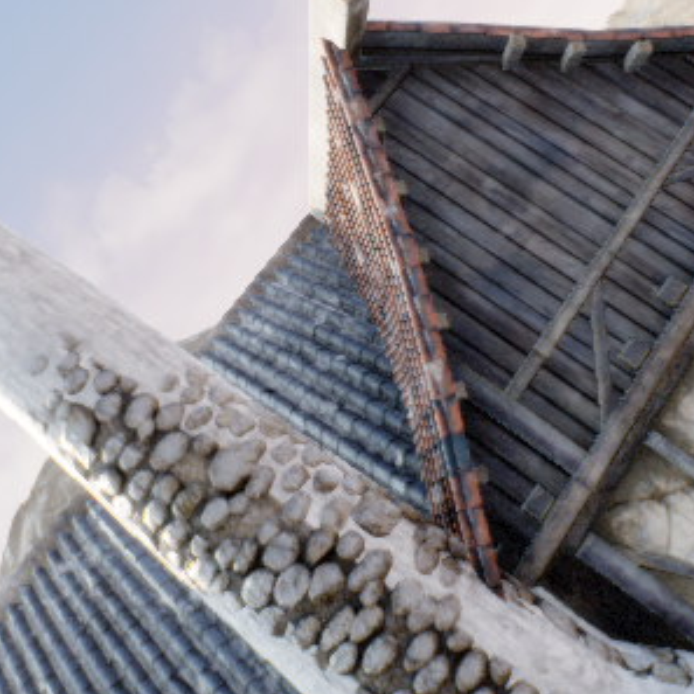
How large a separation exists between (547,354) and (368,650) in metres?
1.98

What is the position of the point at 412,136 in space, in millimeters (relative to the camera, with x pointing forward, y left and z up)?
(4917, -432, 1430)

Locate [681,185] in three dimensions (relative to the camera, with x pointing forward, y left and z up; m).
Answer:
(4.93, -2.18, 1.08)

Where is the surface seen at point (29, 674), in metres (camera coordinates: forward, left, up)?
(6.23, 2.59, -2.61)

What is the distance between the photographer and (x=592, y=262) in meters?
4.74

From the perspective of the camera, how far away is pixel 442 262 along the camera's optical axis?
4727 mm

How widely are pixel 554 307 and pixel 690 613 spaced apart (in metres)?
1.86

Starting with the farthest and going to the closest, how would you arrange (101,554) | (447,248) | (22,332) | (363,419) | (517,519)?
(101,554) → (363,419) → (447,248) → (517,519) → (22,332)

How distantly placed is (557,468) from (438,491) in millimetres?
739

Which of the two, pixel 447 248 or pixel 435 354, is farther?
pixel 447 248

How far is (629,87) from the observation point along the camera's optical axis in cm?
508

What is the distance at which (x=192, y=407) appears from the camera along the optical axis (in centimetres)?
410

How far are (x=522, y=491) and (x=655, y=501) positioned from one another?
847mm

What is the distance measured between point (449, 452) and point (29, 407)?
2.35 metres

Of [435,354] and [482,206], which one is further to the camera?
[482,206]

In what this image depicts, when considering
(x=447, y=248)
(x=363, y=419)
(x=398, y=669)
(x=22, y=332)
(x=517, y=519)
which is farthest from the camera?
(x=363, y=419)

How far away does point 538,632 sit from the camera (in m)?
3.93

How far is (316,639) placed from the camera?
151 inches

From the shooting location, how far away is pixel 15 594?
6.79 meters

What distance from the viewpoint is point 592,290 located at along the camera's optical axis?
4700 millimetres

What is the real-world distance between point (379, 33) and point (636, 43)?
1716 millimetres

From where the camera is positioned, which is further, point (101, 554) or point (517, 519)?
point (101, 554)

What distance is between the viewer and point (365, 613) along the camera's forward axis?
149 inches
